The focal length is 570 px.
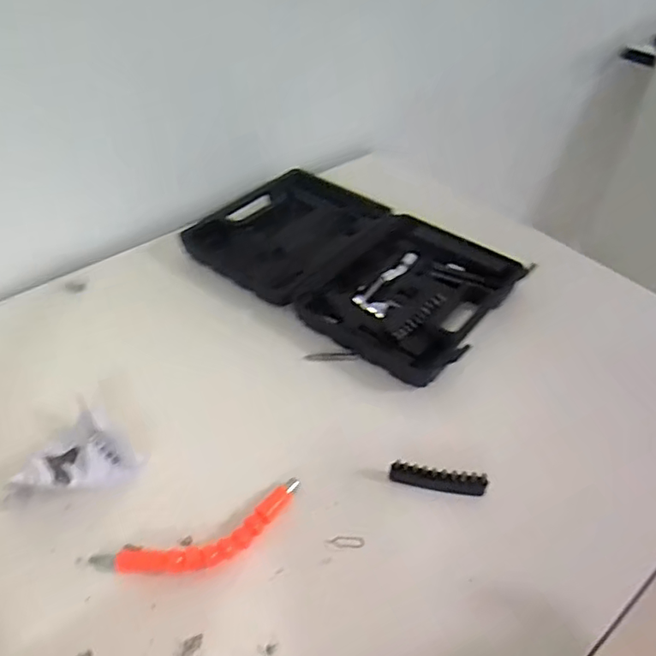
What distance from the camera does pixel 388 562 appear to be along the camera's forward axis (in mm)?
414

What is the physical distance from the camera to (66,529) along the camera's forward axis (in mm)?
429

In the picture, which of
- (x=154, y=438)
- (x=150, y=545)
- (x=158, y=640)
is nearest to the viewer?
(x=158, y=640)

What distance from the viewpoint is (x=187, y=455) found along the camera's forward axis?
47.7 centimetres

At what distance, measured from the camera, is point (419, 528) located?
1.407 ft

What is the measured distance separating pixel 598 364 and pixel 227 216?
503 mm

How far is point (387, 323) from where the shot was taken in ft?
1.880

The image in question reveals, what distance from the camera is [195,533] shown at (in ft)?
1.413

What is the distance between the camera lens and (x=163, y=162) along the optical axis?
1.070 metres

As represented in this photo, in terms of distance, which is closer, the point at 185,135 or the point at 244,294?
the point at 244,294

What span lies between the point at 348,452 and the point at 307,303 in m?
0.166

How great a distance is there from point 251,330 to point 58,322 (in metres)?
0.203

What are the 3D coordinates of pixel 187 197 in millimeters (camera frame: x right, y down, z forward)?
(-274, -255, 1112)

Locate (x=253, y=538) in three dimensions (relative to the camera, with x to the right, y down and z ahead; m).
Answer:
(-0.055, 0.155, 0.419)

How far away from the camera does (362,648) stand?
377 mm

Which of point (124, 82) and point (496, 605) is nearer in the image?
point (496, 605)

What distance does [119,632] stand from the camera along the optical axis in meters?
0.379

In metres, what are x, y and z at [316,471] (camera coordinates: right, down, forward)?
(-0.009, 0.117, 0.465)

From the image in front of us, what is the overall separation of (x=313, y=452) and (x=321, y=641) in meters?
0.144

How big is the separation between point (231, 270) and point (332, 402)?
0.683 feet

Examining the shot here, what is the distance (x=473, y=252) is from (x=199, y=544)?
40.3 cm

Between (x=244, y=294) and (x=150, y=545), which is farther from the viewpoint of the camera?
(x=244, y=294)

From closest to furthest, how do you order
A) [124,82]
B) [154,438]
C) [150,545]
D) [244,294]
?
[150,545], [154,438], [244,294], [124,82]
